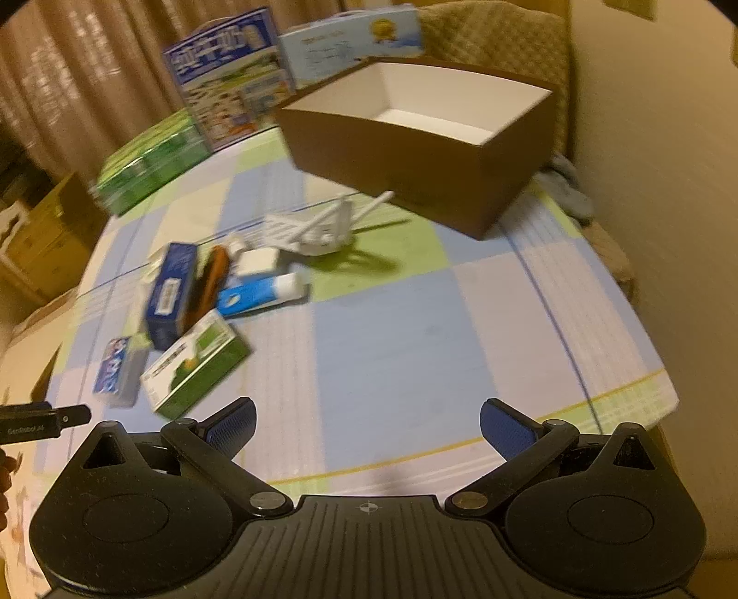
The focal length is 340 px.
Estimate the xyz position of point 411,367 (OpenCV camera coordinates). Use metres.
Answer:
(0.039, 0.039, 0.285)

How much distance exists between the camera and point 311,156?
18.14 inches

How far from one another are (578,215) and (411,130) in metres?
0.628

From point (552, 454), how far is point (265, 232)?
0.367 meters

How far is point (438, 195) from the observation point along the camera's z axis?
34.7cm

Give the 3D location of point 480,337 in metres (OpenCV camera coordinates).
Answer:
(0.099, 0.016, 0.287)

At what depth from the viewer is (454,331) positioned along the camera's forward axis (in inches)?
11.66

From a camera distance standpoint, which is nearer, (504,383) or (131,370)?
(504,383)

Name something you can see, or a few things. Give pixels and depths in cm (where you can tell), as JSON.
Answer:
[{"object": "blue tube", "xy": [263, 293], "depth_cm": 34.3}, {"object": "open brown box", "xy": [415, 175], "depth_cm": 34.7}, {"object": "white router", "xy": [318, 226]}]

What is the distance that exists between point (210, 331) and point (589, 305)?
364 mm

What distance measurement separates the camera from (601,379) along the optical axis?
0.775ft

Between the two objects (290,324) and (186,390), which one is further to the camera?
(290,324)

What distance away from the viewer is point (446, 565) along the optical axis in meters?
0.041

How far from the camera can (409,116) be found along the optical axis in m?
0.551

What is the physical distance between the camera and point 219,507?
0.052 meters

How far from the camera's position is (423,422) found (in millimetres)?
257

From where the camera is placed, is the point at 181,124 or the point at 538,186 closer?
the point at 538,186

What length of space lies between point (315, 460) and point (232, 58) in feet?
2.289
